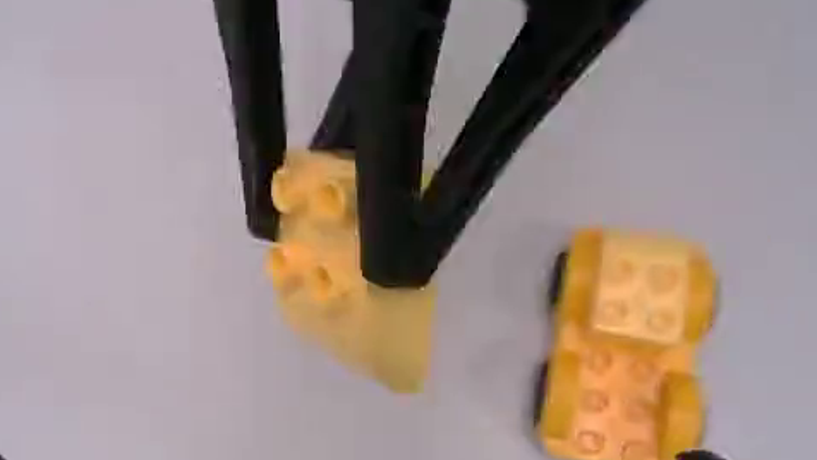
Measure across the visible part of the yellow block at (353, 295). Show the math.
Actual span ~ 5.3 cm
Edge pixels: (276, 172), (414, 390)
Span in pixels = sqrt((414 - 276)**2 + (390 - 172)**2) = 258 px
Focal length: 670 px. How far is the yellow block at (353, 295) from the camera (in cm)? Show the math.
Depth = focal length * actual span / span in pixels = 670 * 5.3 / 258 = 13.8 cm
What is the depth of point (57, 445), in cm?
32.1
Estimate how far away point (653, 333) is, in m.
0.249
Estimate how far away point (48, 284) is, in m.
0.349
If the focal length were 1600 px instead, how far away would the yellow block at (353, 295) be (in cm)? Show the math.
Depth = focal length * actual span / span in pixels = 1600 * 5.3 / 258 = 32.9 cm
